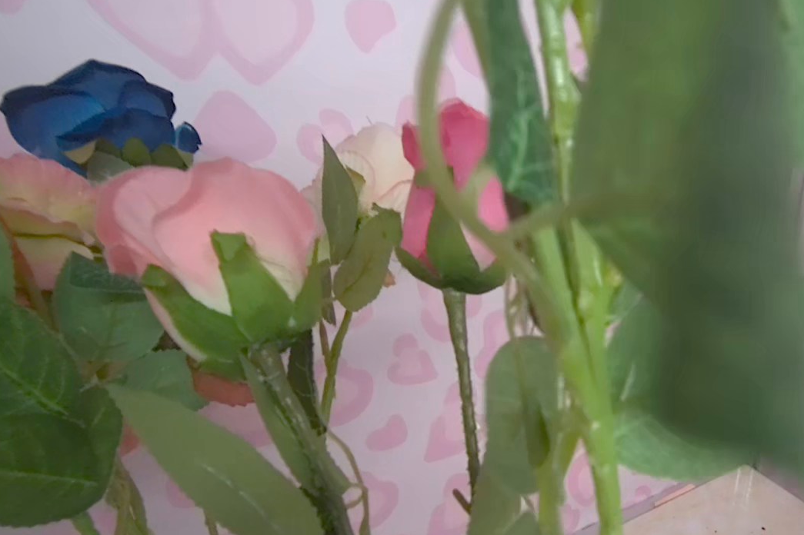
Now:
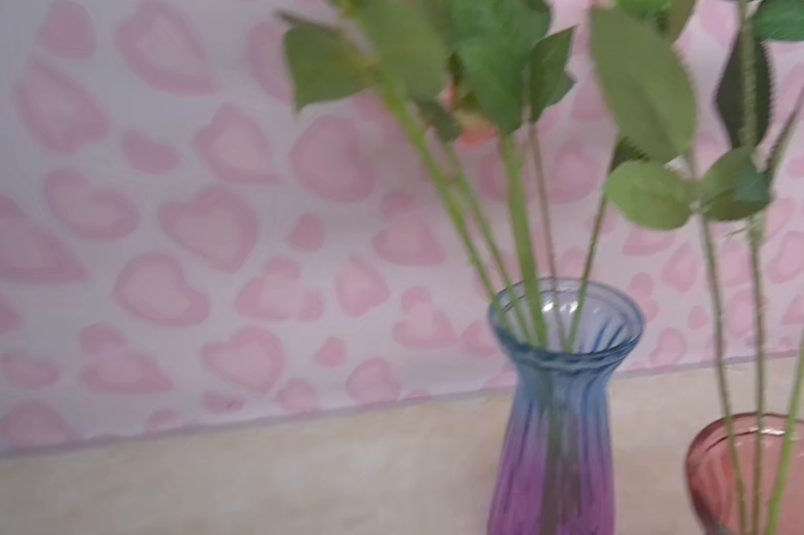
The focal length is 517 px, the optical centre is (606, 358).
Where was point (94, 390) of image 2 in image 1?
out of view
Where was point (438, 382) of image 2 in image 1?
out of view
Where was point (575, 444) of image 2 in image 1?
out of view
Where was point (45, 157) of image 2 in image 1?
out of view
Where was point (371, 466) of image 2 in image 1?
out of view
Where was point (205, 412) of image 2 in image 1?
out of view
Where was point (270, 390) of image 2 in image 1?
out of view
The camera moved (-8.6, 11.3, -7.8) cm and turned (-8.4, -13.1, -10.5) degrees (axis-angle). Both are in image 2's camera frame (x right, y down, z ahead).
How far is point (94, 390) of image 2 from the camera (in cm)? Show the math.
Match in image 1: out of view, so can't triangulate
Estimated depth ≈ 50.0 cm
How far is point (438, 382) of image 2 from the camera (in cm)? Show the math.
Match in image 1: out of view, so can't triangulate
Estimated depth ≈ 62.4 cm
